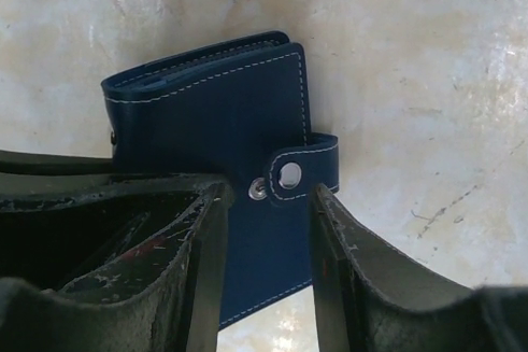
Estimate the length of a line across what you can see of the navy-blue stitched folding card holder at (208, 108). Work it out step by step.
True size ≈ 10.3 cm
Edges: (189, 53), (280, 297)
Size in the image = √((280 - 189)² + (297 - 53)²) = 260 px
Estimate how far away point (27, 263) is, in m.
0.116
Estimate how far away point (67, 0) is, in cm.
19.4
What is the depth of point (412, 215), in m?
0.194
